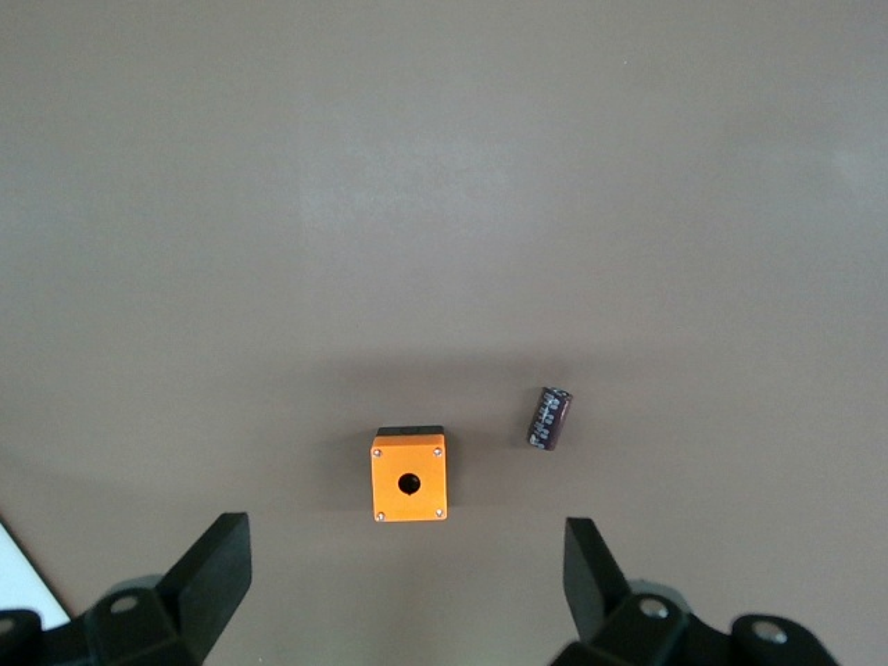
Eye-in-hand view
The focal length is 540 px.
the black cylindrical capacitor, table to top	2.6 cm
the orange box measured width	7.0 cm
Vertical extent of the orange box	6.1 cm
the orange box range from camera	51.9 cm
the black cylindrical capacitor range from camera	55.2 cm
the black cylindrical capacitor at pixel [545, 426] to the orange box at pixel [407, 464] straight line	14.7 cm
